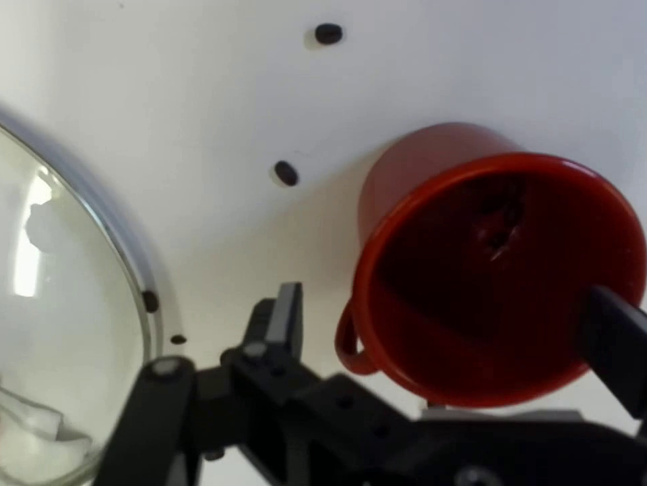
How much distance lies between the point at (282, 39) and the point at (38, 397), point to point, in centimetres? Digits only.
22.7

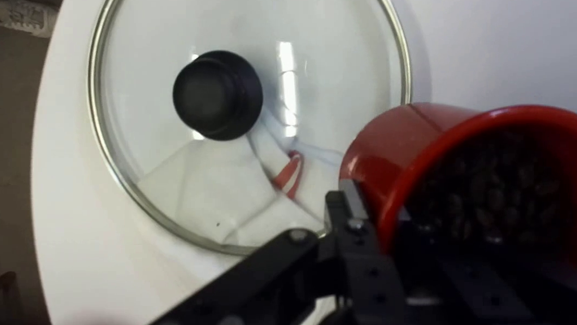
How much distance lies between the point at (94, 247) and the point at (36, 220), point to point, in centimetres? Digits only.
7.5

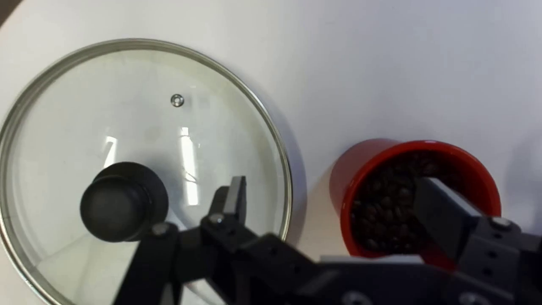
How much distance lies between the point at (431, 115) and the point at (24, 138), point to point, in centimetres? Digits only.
34.7

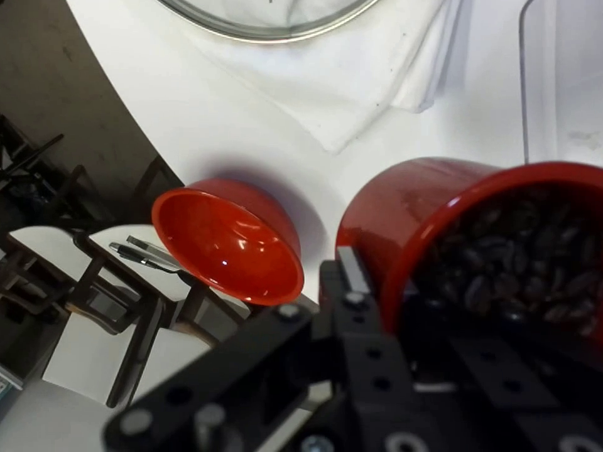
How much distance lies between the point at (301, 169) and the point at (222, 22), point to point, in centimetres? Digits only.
13.7

